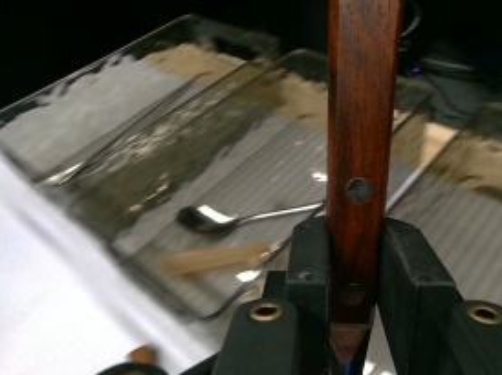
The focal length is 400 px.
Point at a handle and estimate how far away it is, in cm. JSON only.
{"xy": [187, 262], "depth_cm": 31.4}
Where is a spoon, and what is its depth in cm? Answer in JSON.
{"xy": [200, 218], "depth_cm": 33.9}
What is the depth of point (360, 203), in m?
0.086
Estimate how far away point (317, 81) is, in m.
0.404
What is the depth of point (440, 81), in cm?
163.0
